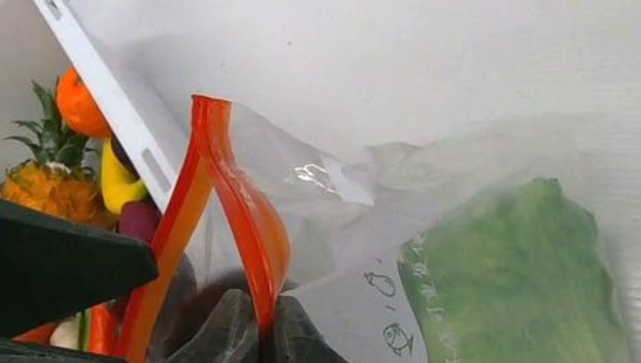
- The spot at (134, 289) or the spot at (56, 123), farther from camera? Answer in JSON.
- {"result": "spot at (56, 123)"}
- Is the spot at (359, 134) less than 100 cm from the camera? Answer in JSON.
- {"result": true}
- I need to know: is the spot at (102, 193) nearer the camera than the spot at (562, 169) is? Answer in JSON.
- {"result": false}
- What's the depth to the spot at (92, 281)? (in cm) Answer in JSON.
- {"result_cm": 20.8}
- how far the spot at (134, 289) from the spot at (92, 281)
(in cm) Answer in JSON.
- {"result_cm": 1.6}
- please estimate depth for the spot at (202, 88)
(in cm) Answer in JSON.
- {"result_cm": 55.3}
